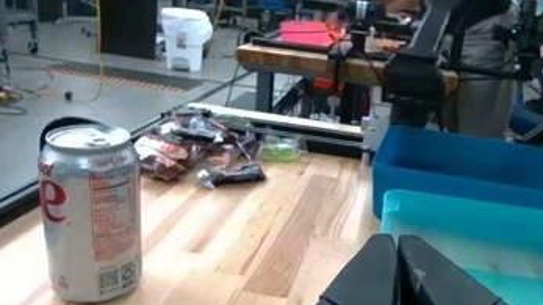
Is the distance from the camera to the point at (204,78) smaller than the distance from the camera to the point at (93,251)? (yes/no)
No.

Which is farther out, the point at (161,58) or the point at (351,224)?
The point at (161,58).

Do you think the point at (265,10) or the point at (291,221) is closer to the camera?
The point at (291,221).

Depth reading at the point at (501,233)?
~0.465 metres.

